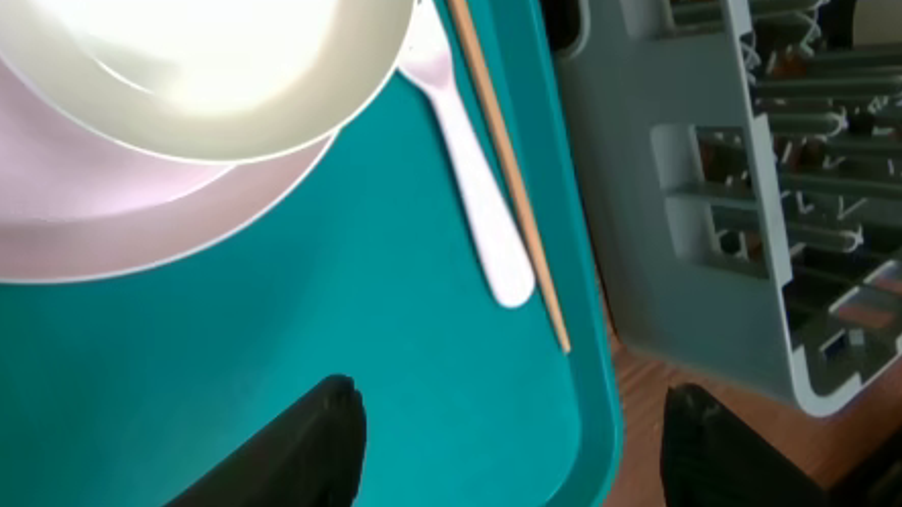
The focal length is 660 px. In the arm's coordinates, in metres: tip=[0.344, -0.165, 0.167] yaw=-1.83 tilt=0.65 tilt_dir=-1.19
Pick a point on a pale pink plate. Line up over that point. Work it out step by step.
Pale pink plate: pixel (9, 200)
Spot straight below the gripper: (264, 229)
Offset right in the image ≈ -0.076 m
Offset up in the image ≈ 0.016 m
Image right, in the arm's axes = (cos(yaw), sin(yaw)) = (cos(-1.83), sin(-1.83)) = (-0.256, -0.967)
Image up, in the arm's axes = (-sin(yaw), cos(yaw)) = (0.967, -0.256)
Move = offset right × image right + offset up × image up = -0.076 × (-0.256, -0.967) + 0.016 × (0.967, -0.256) = (0.035, 0.069) m
Goal = tip + move = (0.344, -0.165) + (0.035, 0.069) = (0.379, -0.096) m
Length of the move = √(0.035² + 0.069²) = 0.077 m
Lined up to begin with (within 0.02 m)? 0.077 ≥ 0.02, so no
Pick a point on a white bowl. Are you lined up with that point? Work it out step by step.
White bowl: pixel (194, 88)
Spot straight below the gripper: (264, 229)
Offset right in the image ≈ -0.023 m
Offset up in the image ≈ 0.051 m
Image right, in the arm's axes = (cos(yaw), sin(yaw)) = (cos(-1.83), sin(-1.83)) = (-0.256, -0.967)
Image up, in the arm's axes = (-sin(yaw), cos(yaw)) = (0.967, -0.256)
Move = offset right × image right + offset up × image up = -0.023 × (-0.256, -0.967) + 0.051 × (0.967, -0.256) = (0.055, 0.009) m
Goal = tip + move = (0.344, -0.165) + (0.055, 0.009) = (0.399, -0.156) m
Length of the move = √(0.055² + 0.009²) = 0.056 m
Lined up (within 0.02 m)? 0.056 ≥ 0.02, so no
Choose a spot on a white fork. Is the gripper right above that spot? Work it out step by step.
White fork: pixel (424, 58)
Spot straight below the gripper: (264, 229)
Offset right in the image ≈ 0.059 m
Offset up in the image ≈ 0.065 m
Image right, in the arm's axes = (cos(yaw), sin(yaw)) = (cos(-1.83), sin(-1.83)) = (-0.256, -0.967)
Image up, in the arm's axes = (-sin(yaw), cos(yaw)) = (0.967, -0.256)
Move = offset right × image right + offset up × image up = 0.059 × (-0.256, -0.967) + 0.065 × (0.967, -0.256) = (0.048, -0.074) m
Goal = tip + move = (0.344, -0.165) + (0.048, -0.074) = (0.392, -0.239) m
Length of the move = √(0.048² + (-0.074)²) = 0.088 m
Lined up (within 0.02 m)? 0.088 ≥ 0.02, so no
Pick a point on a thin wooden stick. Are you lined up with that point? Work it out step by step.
Thin wooden stick: pixel (461, 13)
Spot straight below the gripper: (264, 229)
Offset right in the image ≈ 0.076 m
Offset up in the image ≈ 0.084 m
Image right, in the arm's axes = (cos(yaw), sin(yaw)) = (cos(-1.83), sin(-1.83)) = (-0.256, -0.967)
Image up, in the arm's axes = (-sin(yaw), cos(yaw)) = (0.967, -0.256)
Move = offset right × image right + offset up × image up = 0.076 × (-0.256, -0.967) + 0.084 × (0.967, -0.256) = (0.062, -0.095) m
Goal = tip + move = (0.344, -0.165) + (0.062, -0.095) = (0.406, -0.260) m
Length of the move = √(0.062² + (-0.095)²) = 0.113 m
Lined up (within 0.02 m)? 0.113 ≥ 0.02, so no
